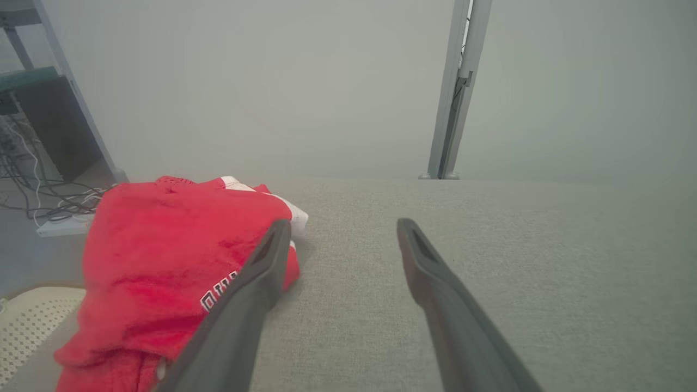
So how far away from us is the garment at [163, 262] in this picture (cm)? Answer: 19.7
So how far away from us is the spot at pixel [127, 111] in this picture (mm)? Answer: 725
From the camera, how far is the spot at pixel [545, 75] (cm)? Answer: 59.3
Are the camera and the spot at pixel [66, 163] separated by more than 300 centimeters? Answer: no
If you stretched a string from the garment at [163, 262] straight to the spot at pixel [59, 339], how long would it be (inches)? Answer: 6.0
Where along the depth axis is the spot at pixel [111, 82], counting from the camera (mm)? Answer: 684
